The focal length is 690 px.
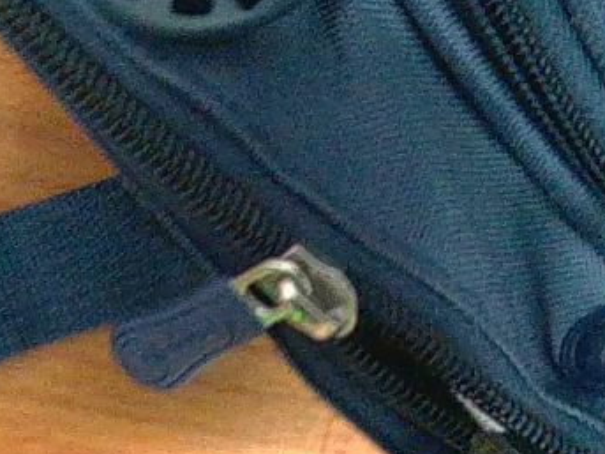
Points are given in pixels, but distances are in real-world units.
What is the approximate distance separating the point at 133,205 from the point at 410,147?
47 millimetres

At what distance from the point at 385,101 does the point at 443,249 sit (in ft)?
0.078

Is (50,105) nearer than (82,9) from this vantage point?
No

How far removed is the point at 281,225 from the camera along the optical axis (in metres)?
0.104

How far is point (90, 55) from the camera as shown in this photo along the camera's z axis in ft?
0.310

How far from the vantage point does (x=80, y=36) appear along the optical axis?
0.092 metres

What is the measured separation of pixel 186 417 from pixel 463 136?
68mm

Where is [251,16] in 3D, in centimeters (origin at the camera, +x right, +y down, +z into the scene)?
(-0.7, -2.9, 9.4)

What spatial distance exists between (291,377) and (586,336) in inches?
1.98

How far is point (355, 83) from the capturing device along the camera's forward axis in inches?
4.08

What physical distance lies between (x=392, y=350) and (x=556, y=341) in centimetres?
2.5

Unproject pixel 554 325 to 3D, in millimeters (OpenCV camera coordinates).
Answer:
(38, 15, 113)

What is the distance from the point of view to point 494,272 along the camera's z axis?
110mm

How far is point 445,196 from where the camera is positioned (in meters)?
0.108

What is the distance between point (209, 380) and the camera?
0.126m

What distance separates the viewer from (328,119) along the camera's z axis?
4.06 inches

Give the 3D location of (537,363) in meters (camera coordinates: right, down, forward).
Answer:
(0.035, 0.021, 0.111)

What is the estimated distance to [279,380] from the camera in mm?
131

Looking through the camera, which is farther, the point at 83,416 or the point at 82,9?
the point at 83,416

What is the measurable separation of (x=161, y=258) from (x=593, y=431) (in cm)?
7.4
